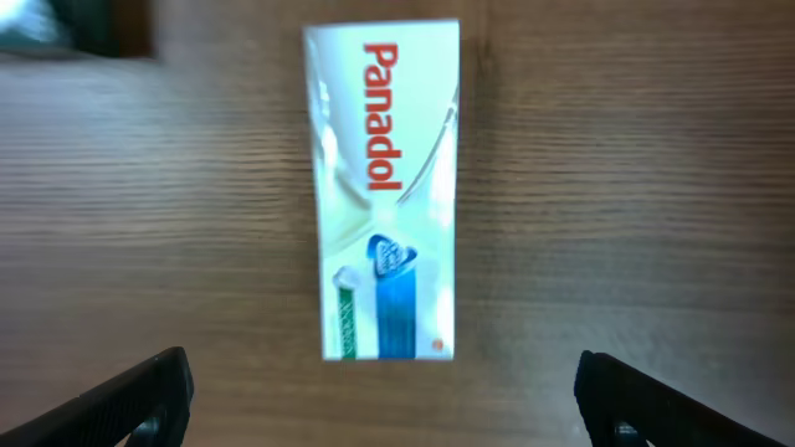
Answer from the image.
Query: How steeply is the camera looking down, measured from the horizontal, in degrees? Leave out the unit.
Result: 77
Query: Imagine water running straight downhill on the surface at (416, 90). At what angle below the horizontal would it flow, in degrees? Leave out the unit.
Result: 3
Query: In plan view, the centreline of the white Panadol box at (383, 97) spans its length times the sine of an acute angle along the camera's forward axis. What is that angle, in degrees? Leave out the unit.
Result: 89
